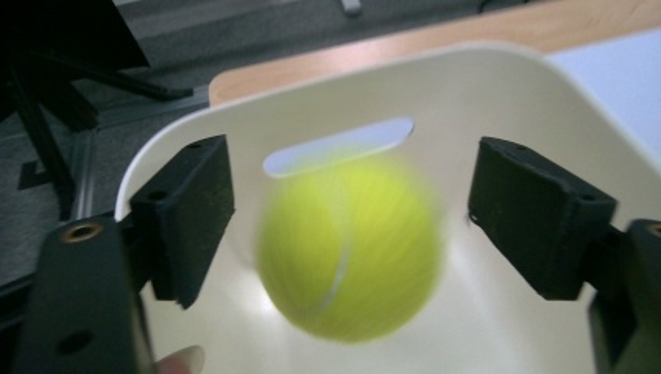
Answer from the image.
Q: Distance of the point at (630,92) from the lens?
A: Depth: 12.3 in.
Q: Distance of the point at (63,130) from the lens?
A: Depth: 47.3 in.
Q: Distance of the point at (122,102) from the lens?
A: Depth: 49.3 in.
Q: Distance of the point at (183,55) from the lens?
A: Depth: 52.8 in.
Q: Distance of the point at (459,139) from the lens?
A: Depth: 7.5 in.
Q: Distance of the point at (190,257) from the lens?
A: Depth: 3.2 in.
